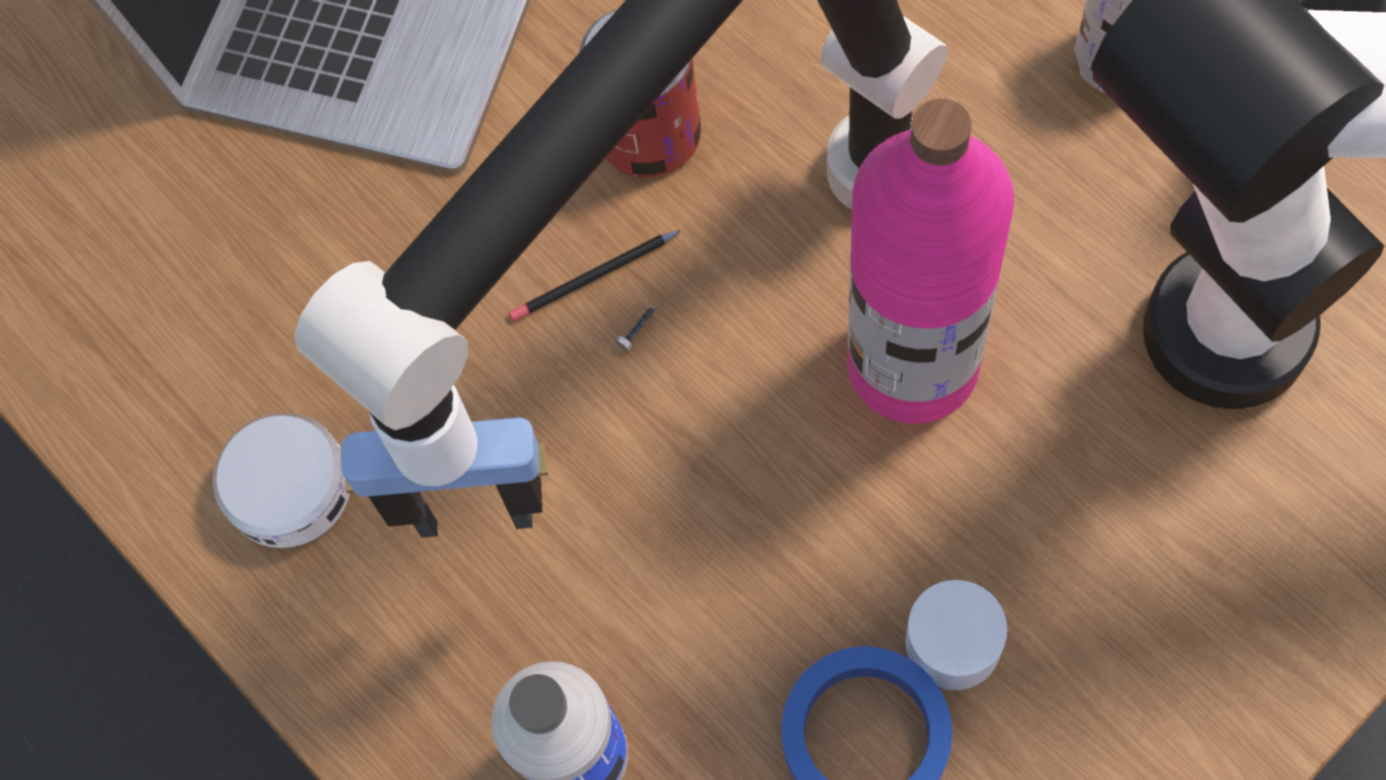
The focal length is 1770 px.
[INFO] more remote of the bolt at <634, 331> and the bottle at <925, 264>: the bolt
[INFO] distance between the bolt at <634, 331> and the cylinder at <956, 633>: 30.1 cm
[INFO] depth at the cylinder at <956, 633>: 106.9 cm
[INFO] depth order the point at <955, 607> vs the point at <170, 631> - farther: the point at <170, 631>
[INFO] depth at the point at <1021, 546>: 112.8 cm
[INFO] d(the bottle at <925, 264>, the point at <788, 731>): 30.8 cm
